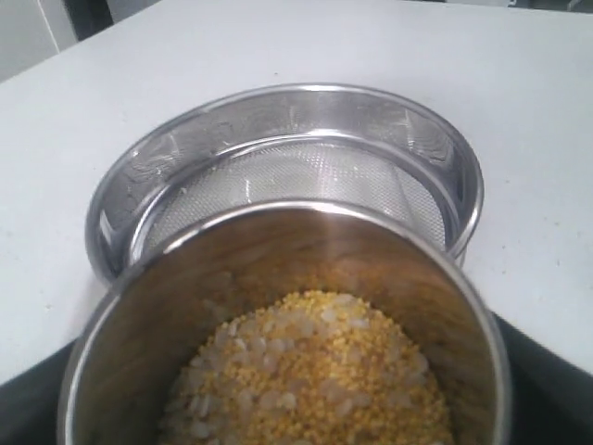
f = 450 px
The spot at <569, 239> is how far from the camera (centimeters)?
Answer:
around 27.3 centimetres
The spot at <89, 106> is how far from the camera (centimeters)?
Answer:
around 43.5 centimetres
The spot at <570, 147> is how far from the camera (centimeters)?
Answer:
around 34.1 centimetres
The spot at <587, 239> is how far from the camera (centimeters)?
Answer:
around 27.2 centimetres
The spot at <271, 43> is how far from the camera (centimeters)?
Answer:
around 52.3 centimetres
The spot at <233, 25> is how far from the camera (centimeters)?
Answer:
around 57.1 centimetres
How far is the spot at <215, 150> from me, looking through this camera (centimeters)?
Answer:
around 33.5 centimetres
